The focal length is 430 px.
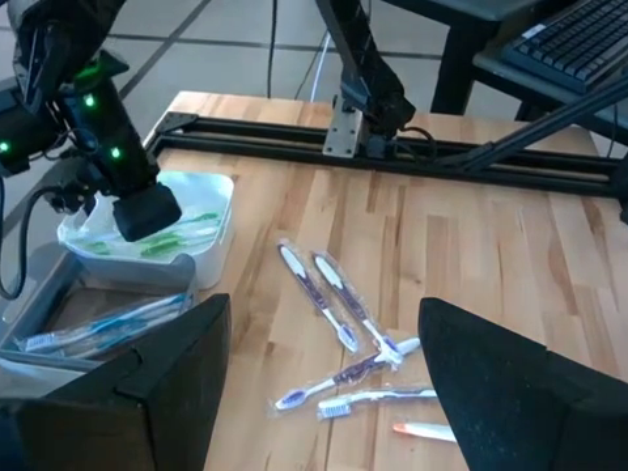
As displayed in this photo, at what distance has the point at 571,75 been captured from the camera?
70.3cm

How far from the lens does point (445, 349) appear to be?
0.306 feet

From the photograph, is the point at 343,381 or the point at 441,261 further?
the point at 441,261

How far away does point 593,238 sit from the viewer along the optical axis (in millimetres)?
595

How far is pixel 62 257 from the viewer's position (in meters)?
0.496

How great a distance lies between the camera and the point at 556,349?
0.485 metres

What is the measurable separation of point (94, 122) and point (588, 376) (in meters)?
0.409

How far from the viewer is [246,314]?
0.508 m

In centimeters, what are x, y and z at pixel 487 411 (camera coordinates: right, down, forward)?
(3.2, 3.2, 7.9)

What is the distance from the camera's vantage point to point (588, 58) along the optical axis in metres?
0.736

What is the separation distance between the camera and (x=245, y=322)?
501mm

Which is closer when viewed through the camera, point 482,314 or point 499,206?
point 482,314

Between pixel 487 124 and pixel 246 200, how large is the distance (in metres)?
0.443

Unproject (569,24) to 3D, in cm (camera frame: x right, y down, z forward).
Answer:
(47.3, -39.2, 81.4)

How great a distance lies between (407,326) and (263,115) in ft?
1.562

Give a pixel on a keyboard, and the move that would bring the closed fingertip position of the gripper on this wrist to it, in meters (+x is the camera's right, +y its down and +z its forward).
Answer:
[598, 41], offset (0.496, -0.362, 0.664)

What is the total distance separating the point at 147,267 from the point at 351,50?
370mm
